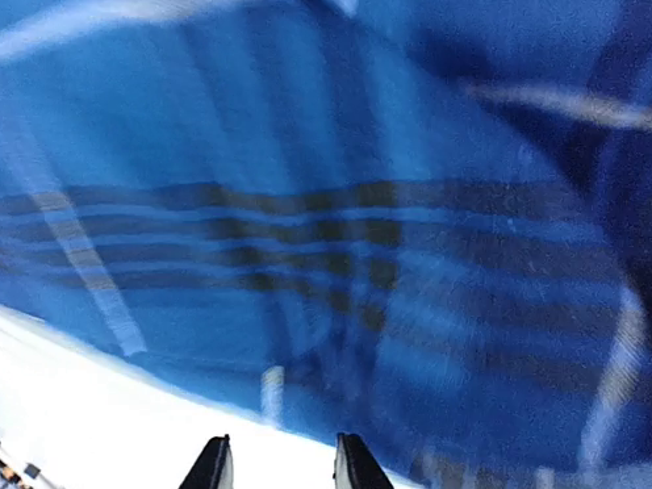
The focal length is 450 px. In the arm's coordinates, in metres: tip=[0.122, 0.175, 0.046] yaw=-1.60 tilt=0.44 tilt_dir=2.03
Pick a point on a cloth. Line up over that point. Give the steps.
Cloth: pixel (364, 153)
Going straight down, the gripper lands at: (316, 380)
Gap right in the picture ≈ 0.005 m
Gap up in the picture ≈ 0.064 m
Picture right, in the arm's axes = (cos(yaw), sin(yaw)) = (cos(-1.60), sin(-1.60)) = (-0.029, -1.000)
Picture up, in the arm's axes = (-sin(yaw), cos(yaw)) = (1.000, -0.029)
Move = gap right × picture right + gap up × picture up = 0.005 × (-0.029, -1.000) + 0.064 × (1.000, -0.029) = (0.064, -0.007) m
Goal = tip + move = (0.122, 0.175) + (0.064, -0.007) = (0.186, 0.168) m
Length of the move = √(0.064² + (-0.007)²) = 0.064 m
Lined up to begin with (within 0.02 m)? 0.064 ≥ 0.02, so no
